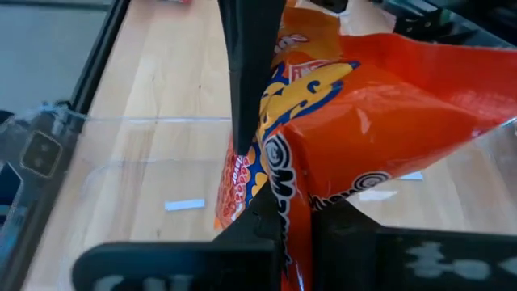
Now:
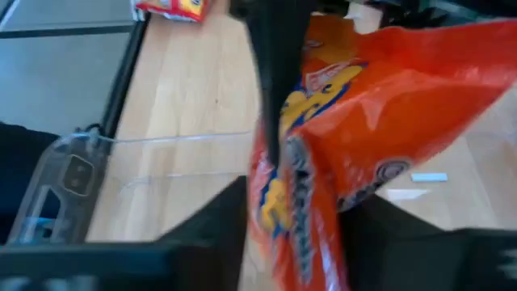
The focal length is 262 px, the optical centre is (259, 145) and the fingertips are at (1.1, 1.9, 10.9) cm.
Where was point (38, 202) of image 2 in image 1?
out of view
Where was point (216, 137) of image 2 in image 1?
[198, 122]
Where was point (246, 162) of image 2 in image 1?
[225, 154]
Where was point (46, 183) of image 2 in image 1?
[4, 160]
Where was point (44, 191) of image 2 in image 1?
[0, 169]
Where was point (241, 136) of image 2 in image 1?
[226, 121]
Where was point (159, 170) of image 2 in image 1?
[134, 155]
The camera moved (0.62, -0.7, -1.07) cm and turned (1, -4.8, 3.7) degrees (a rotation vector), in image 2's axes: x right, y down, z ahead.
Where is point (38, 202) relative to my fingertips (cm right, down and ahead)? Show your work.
Match in image 1: out of view, so can't triangulate
Depth by eye ≈ 23.9 cm
Right of the camera ≈ -20.4 cm
Down from the camera ≈ 5.3 cm
Offset = (right, down, depth) - fingertips = (-20.4, 5.3, 23.9) - (1.1, 1.9, 10.9) = (-21.5, 3.4, 13.0) cm
Between the fingers? no
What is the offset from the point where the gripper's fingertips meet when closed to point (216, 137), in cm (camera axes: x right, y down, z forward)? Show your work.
Match in image 1: (198, 122)
Lens distortion: small
Without the rotation = (198, 122) rotated by (-1, 4.8, -3.7) degrees = (220, 130)
Shift in y = 130 - 137 = -7 px, too small to triangulate
Depth by eye ≈ 35.6 cm
Right of the camera = (x - centre x) · depth / focal length = (216 - 259) · 35.6 / 262 = -5.8 cm
Down from the camera = (y - centre y) · depth / focal length = (137 - 145) · 35.6 / 262 = -1.1 cm
Offset = (right, down, depth) - fingertips = (-5.8, -1.1, 35.6) - (1.1, 1.9, 10.9) = (-6.9, -3.0, 24.7) cm
Between the fingers? no
